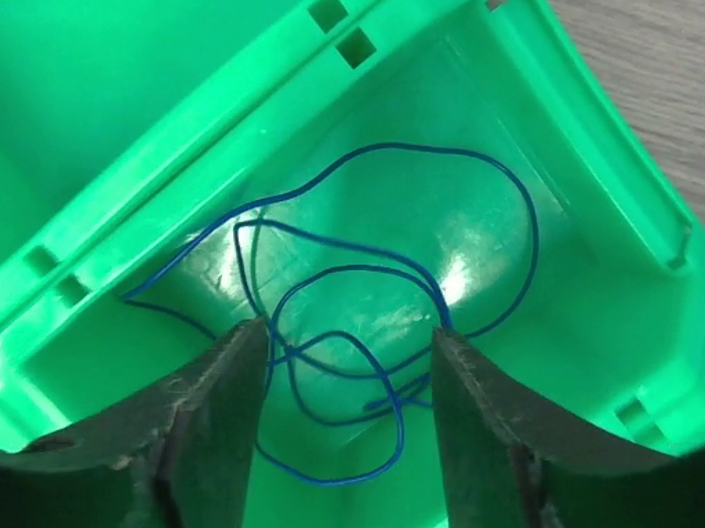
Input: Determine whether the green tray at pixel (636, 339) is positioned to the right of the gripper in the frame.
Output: yes
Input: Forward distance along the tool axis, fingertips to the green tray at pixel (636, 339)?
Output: 0.6 cm or so.
